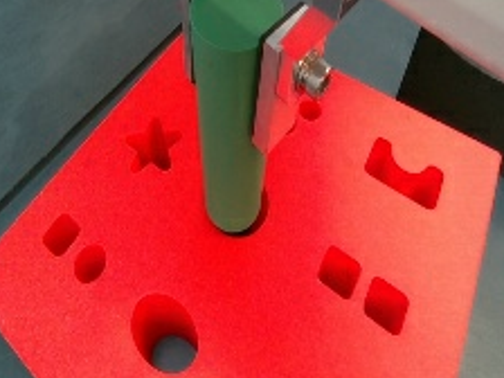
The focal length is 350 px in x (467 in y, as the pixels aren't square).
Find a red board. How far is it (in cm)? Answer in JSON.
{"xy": [91, 304], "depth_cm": 18.4}
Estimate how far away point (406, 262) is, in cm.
18.5
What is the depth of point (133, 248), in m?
0.198
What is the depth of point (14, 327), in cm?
18.1
